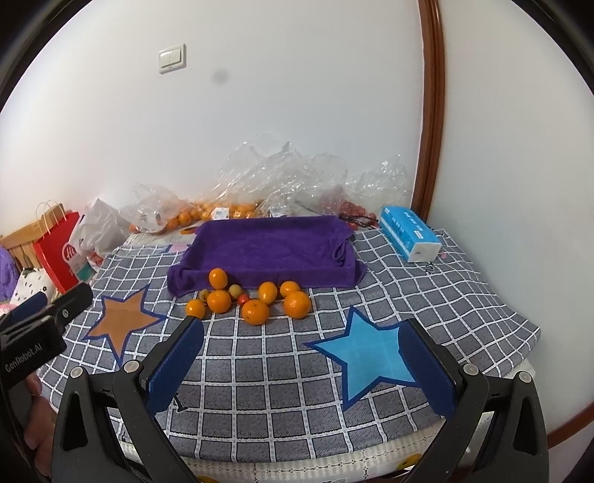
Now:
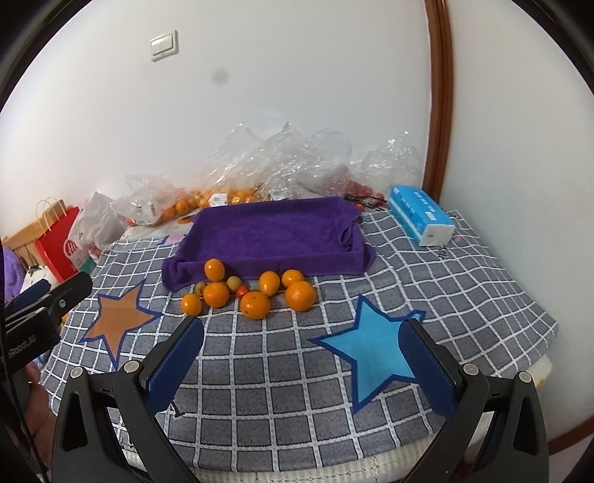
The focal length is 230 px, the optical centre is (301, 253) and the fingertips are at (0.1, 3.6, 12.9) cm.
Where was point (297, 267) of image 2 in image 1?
[294, 279]
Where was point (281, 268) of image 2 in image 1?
[279, 279]
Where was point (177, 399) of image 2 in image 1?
[180, 394]
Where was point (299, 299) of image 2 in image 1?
[296, 308]
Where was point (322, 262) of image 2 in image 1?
[316, 275]
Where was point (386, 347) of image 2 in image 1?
[374, 353]
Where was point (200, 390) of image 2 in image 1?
[203, 386]
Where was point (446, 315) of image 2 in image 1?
[431, 325]
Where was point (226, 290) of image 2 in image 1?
[228, 298]
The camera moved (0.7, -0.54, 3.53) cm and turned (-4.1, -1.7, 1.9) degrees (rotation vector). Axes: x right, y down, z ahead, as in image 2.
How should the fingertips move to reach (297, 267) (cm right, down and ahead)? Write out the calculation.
In image 1: (294, 279)
Lens distortion: small
Corrected for the turn = (294, 279) rotated by (4.1, 1.7, -1.9) degrees = (301, 263)
Shift in x = 301 − 297 = 4 px, too small to triangulate
Depth ≈ 36.2 cm
Right of the camera = (x − centre x) × depth ÷ focal length = (297 − 301) × 36.2 ÷ 230 = -0.6 cm
Down from the camera = (y − centre y) × depth ÷ focal length = (267 − 253) × 36.2 ÷ 230 = 2.2 cm
From the fingertips = (right, down, depth) − fingertips = (-0.6, 2.2, 36.2) − (0.1, 3.6, 12.9) = (-0.7, -1.4, 23.3) cm
Between the fingers? no
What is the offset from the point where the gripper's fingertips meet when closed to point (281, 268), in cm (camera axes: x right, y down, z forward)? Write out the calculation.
In image 1: (279, 279)
Lens distortion: small
Corrected for the turn = (279, 279) rotated by (4.1, 1.7, -1.9) degrees = (287, 263)
Shift in x = 287 − 281 = 6 px, too small to triangulate
Depth ≈ 36.1 cm
Right of the camera = (x − centre x) × depth ÷ focal length = (281 − 301) × 36.1 ÷ 230 = -3.1 cm
Down from the camera = (y − centre y) × depth ÷ focal length = (268 − 253) × 36.1 ÷ 230 = 2.4 cm
From the fingertips = (right, down, depth) − fingertips = (-3.1, 2.4, 36.1) − (0.1, 3.6, 12.9) = (-3.2, -1.2, 23.2) cm
Between the fingers? no
